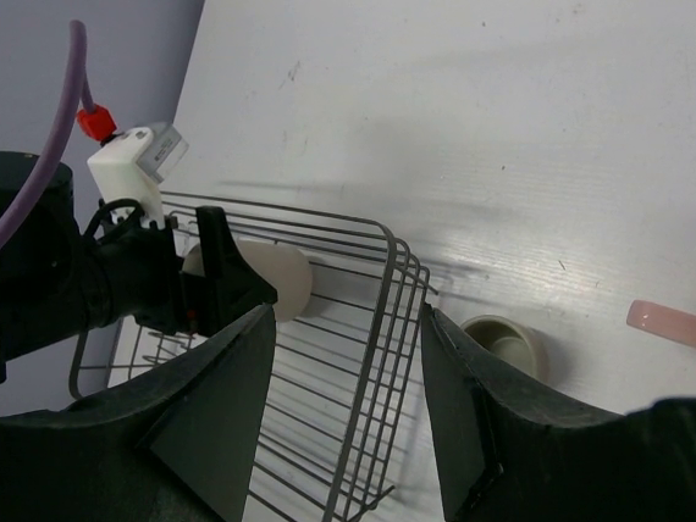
viewer distance to point (337,173) = 51.6 centimetres.
depth of point (603,355) = 33.2 centimetres.
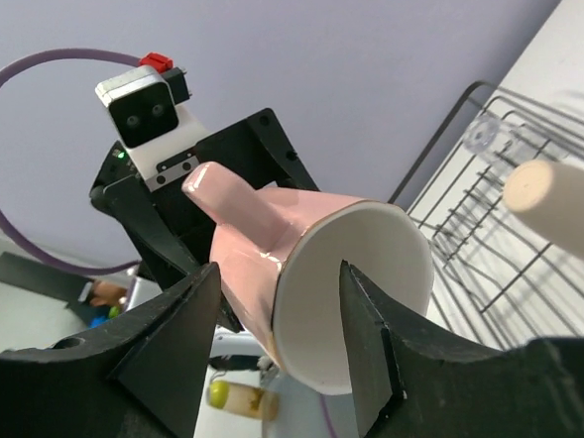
viewer distance to point (34,311) = 283.1 centimetres.
depth of point (320,375) = 15.1 centimetres.
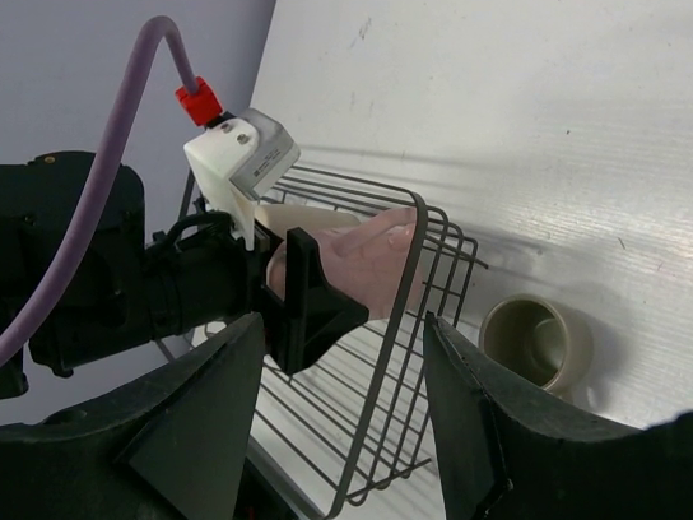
viewer distance to point (18,122) = 64.9 centimetres.
depth of point (389,283) = 38.9 centimetres.
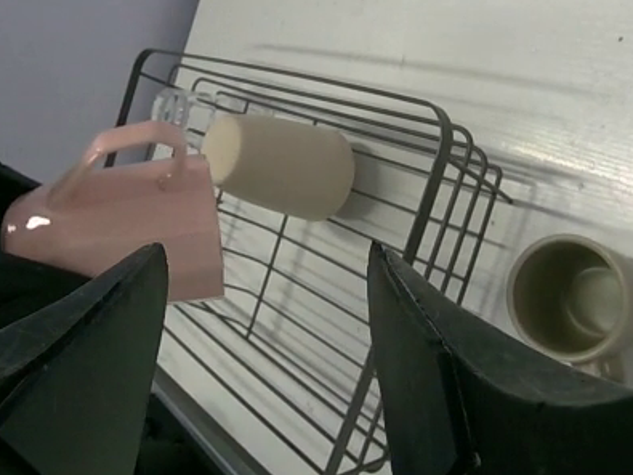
viewer distance to point (148,422) = 67.2 centimetres.
depth of point (465,414) = 6.9 centimetres.
